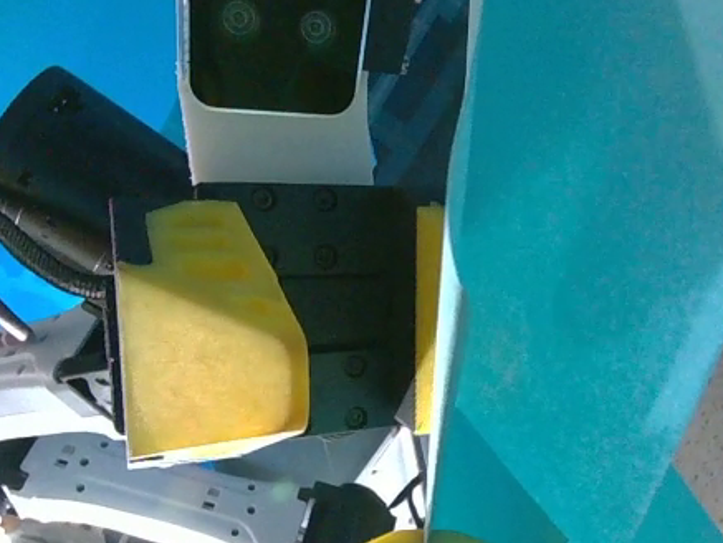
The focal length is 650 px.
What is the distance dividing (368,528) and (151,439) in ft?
1.31

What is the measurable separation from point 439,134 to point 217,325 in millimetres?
643

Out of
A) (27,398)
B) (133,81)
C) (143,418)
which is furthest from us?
(133,81)

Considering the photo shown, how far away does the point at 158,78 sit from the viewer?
2.209 feet

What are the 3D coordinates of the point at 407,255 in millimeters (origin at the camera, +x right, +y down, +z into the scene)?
(13, -4, 182)

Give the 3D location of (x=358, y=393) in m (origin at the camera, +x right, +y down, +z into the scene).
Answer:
(-0.001, 0.034, 0.180)

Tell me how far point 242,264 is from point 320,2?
7.8cm

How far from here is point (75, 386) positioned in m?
0.32

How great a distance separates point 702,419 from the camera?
14.75 inches

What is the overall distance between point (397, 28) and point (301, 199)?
0.164ft

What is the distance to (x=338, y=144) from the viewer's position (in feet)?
0.58

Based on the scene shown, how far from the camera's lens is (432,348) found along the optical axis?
16.4 centimetres

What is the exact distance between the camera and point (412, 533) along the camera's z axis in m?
0.09

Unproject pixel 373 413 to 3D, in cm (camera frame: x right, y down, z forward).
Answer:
(0.3, 4.0, 18.1)

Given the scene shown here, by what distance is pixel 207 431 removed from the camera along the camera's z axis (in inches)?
3.86

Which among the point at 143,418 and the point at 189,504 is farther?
the point at 189,504

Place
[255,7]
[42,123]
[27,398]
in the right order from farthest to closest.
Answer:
[27,398], [42,123], [255,7]

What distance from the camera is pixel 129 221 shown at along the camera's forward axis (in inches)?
5.23

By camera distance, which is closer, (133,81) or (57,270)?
(57,270)

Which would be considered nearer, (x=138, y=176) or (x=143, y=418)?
(x=143, y=418)

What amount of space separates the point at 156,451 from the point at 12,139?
0.16m

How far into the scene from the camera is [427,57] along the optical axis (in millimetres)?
690
